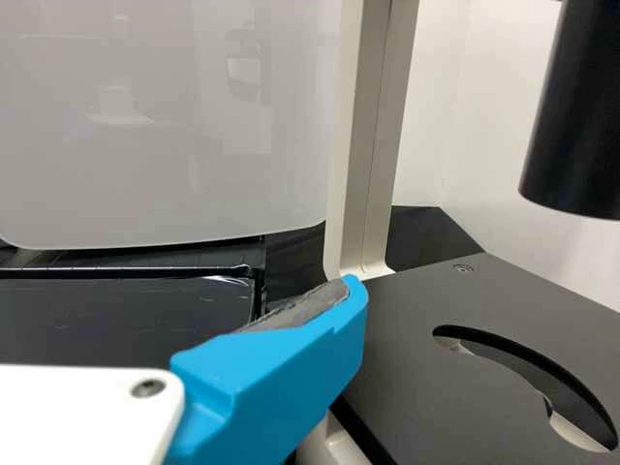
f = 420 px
is the spot at pixel (249, 131) behind the spot at pixel (116, 53) depth-wise Yes
Depth of the spot at pixel (228, 245) from the viewer (cm)? Roughly is fine. 36 cm
which one closer to camera, the spot at pixel (151, 253) or the spot at pixel (82, 129)? The spot at pixel (82, 129)
The spot at pixel (19, 339) is how far from the camera (cm)? Roughly is fine. 23 cm
Distance of the spot at pixel (156, 182) from the lens (cm)? Roughly is fine. 31 cm
